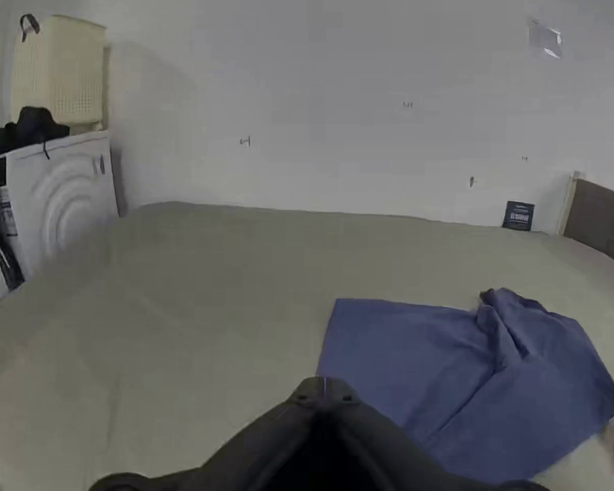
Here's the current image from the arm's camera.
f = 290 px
Is the distance from the camera to the point at (206, 136) smaller than the distance from the camera to the point at (357, 256)? True or false? false
Between the point at (145, 142) and the point at (122, 274), which is nearer the lens? the point at (122, 274)
How far is the point at (145, 142) located from the point at (347, 166) (cm)? about 91.0 cm
How far off is the point at (297, 380) from whoever took this picture (cm)? about 37.3 cm
distance from camera to the point at (161, 102) (cm)? about 108.4 cm
Checking: how far is the point at (347, 166) from my camera right now (cm)? about 115.6 cm
